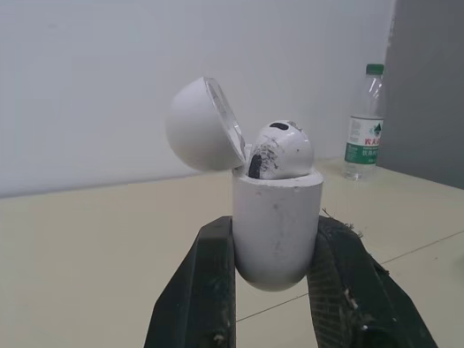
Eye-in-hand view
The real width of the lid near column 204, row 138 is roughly 1.5cm.
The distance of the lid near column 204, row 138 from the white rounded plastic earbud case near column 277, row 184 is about 1.8cm.
